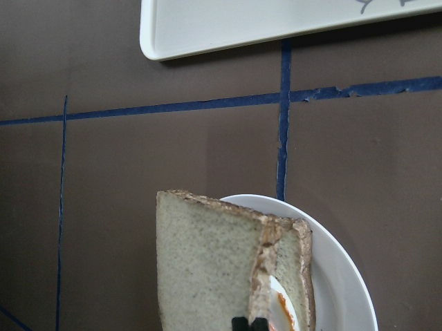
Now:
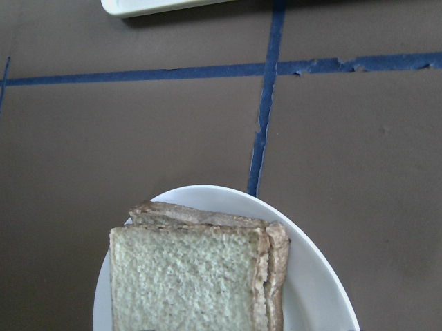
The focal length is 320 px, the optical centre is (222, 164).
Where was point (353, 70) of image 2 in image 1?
[348, 95]
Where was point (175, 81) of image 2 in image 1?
[209, 110]
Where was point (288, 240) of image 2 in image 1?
[310, 231]
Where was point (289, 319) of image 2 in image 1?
[317, 288]
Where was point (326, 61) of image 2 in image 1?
[327, 90]
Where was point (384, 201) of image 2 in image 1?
[380, 195]
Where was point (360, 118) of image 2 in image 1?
[357, 133]
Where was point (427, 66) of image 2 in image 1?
[404, 90]
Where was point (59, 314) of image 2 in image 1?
[138, 301]
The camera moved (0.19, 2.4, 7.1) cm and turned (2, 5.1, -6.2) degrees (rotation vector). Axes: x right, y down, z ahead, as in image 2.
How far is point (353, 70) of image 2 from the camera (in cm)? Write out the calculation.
Match in image 1: (348, 95)
Lens distortion: small
Corrected for the turn = (348, 95) rotated by (-2, -5.1, 6.2) degrees = (321, 120)
Shift in y = 120 - 70 = 50 px
Pixels from centre = 120 - 164 = -44 px
Depth = (focal length · move down - pixels from centre · move ahead) / shift = (320 · 2.4 - (-44) · 7.1) / 50 = (768 - (-312.4)) / 50 = 1080.4 / 50 = 21.6 cm
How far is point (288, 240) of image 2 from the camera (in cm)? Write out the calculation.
Match in image 1: (310, 231)
Lens distortion: small
Corrected for the turn = (310, 231) rotated by (-2, -5.1, 6.2) degrees = (272, 249)
Shift in x = 272 - 288 = -16 px
Pixels from centre = 272 - 222 = 50 px
Depth = (focal length · move right - pixels from centre · move ahead) / shift = (320 · 0.19 - 50 · 7.1) / (-16) = (60.8 - 355) / (-16) = -294.2 / (-16) = 18.4 cm
